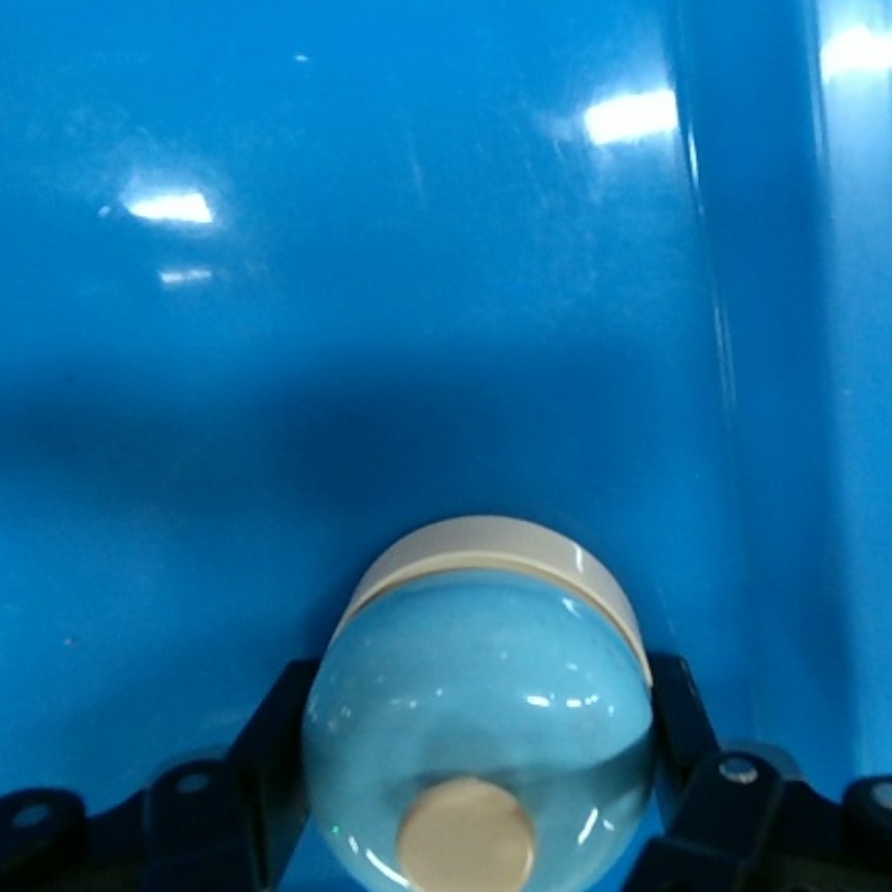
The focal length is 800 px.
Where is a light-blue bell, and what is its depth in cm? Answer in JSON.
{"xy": [483, 717], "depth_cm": 11.8}
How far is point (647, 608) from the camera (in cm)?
15.2
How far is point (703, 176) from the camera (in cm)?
13.6
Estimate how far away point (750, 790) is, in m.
0.107
